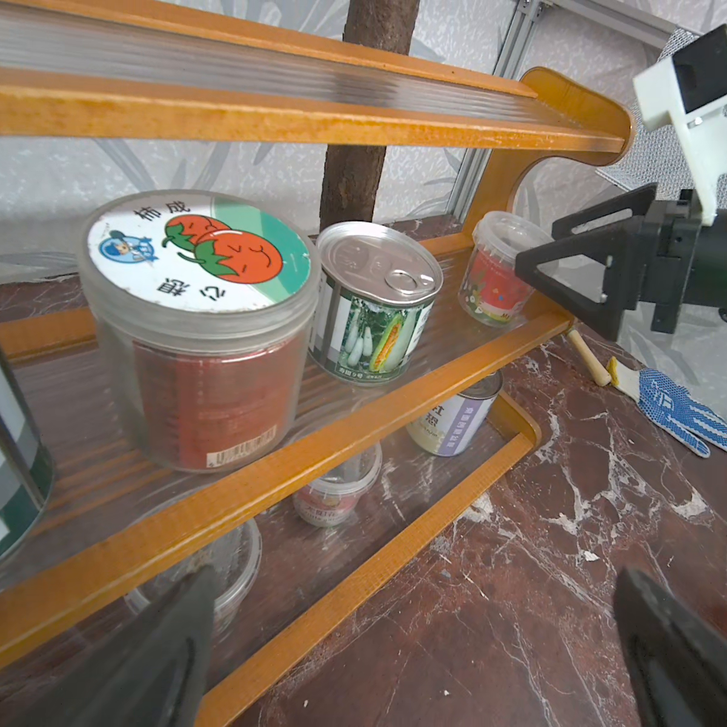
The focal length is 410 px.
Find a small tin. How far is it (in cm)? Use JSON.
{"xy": [379, 271], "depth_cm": 23.3}
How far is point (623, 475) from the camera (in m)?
0.494
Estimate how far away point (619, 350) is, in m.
0.698
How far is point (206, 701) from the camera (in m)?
0.230
